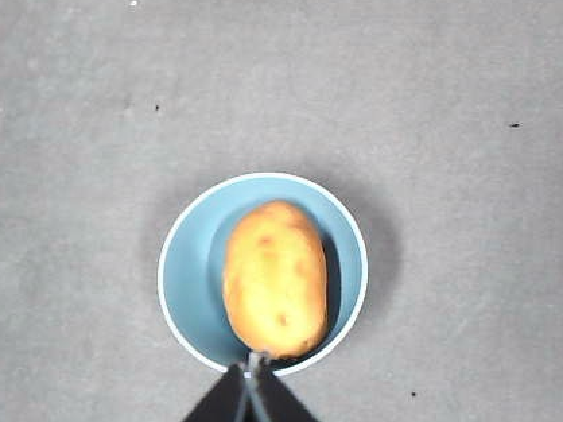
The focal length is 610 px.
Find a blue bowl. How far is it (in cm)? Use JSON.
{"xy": [193, 251], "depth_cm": 37.3}
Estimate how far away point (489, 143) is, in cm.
39.5
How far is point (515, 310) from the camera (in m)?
0.36
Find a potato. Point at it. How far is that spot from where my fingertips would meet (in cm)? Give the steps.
Where the fingertips would meet: pixel (252, 376), depth: about 13.4 cm
Potato: pixel (274, 281), depth: about 33.4 cm
Ahead = object depth - fingertip depth = 33.4 - 13.4 = 20.0 cm
Right of the fingertips: about 1.2 cm
Down from the fingertips: about -1.4 cm
Distance = sqrt(ahead^2 + right^2 + down^2) = sqrt(20.0^2 + 1.2^2 + (-1.4)^2) = 20.1 cm
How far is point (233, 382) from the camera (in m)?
0.12
